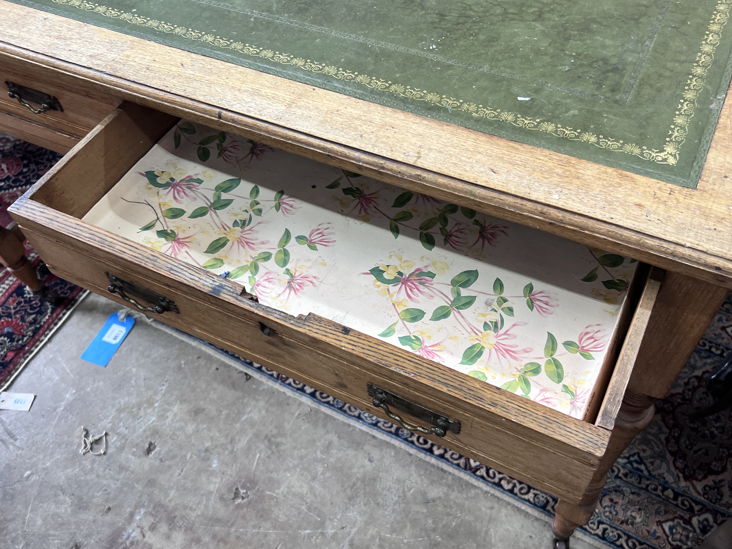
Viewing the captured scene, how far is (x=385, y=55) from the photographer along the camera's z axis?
701 mm

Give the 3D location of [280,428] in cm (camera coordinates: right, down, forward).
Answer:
(-17, 31, 111)

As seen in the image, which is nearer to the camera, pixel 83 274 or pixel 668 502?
pixel 83 274

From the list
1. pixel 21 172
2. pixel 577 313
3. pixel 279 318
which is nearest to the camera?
pixel 279 318

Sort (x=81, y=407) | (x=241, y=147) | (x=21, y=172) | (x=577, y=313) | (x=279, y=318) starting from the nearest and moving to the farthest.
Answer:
(x=279, y=318)
(x=577, y=313)
(x=241, y=147)
(x=81, y=407)
(x=21, y=172)

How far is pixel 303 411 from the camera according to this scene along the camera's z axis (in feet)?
3.73

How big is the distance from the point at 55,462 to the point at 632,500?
1097mm

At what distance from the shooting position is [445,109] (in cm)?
64

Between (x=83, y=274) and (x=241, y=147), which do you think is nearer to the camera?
(x=83, y=274)

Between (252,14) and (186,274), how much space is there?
0.39 metres

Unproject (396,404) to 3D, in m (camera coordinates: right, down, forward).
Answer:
(0.04, 0.15, 0.64)

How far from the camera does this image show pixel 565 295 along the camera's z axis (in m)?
0.75

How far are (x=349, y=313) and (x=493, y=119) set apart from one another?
0.31 meters

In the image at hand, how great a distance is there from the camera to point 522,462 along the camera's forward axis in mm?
602

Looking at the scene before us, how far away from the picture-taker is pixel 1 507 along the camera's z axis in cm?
104

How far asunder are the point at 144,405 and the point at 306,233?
58cm

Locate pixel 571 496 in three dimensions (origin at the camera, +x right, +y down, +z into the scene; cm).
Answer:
(23, 24, 61)

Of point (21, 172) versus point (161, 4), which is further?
point (21, 172)

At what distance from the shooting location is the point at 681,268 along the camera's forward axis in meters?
0.53

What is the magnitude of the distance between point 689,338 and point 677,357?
0.14ft

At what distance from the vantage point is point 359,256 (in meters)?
0.81

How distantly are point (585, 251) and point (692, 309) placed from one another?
0.21 meters

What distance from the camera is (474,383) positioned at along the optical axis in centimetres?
55
